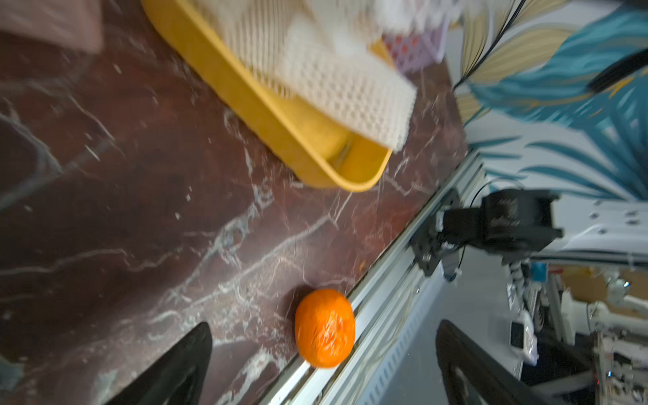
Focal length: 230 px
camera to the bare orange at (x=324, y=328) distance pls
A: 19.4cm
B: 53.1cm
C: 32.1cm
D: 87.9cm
A
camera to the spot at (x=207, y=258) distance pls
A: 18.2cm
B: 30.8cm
A
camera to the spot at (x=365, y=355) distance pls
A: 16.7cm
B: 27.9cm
B
